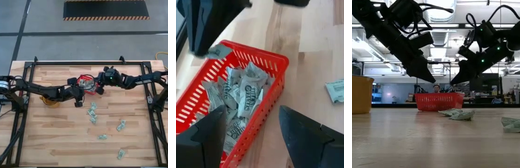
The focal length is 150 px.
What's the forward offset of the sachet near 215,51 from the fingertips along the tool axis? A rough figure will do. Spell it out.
Four inches.

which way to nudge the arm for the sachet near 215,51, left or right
Left.

